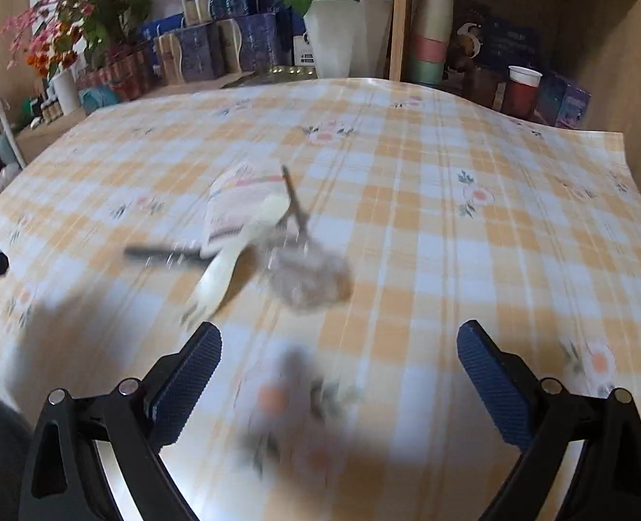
What's the depth of point x=525, y=45 in this frame? Answer: It's roughly 434mm from the lens.
What's the depth of point x=218, y=98 in this frame? Answer: It's roughly 434mm from the lens.
What's the depth of point x=420, y=140 in this frame? Answer: It's roughly 307mm from the lens.
What's the depth of point x=89, y=221 in this frame? Answer: It's roughly 239mm from the lens.
What's the depth of point x=555, y=106 in this frame? Answer: It's roughly 405mm from the lens.
What's the depth of point x=446, y=29 in this frame? Answer: It's roughly 346mm from the lens.
What's the distance to point x=361, y=234 from the camera position? Answer: It's about 211mm away.
Checking: how far is point x=218, y=98 from point x=420, y=140? Answer: About 347mm apart.
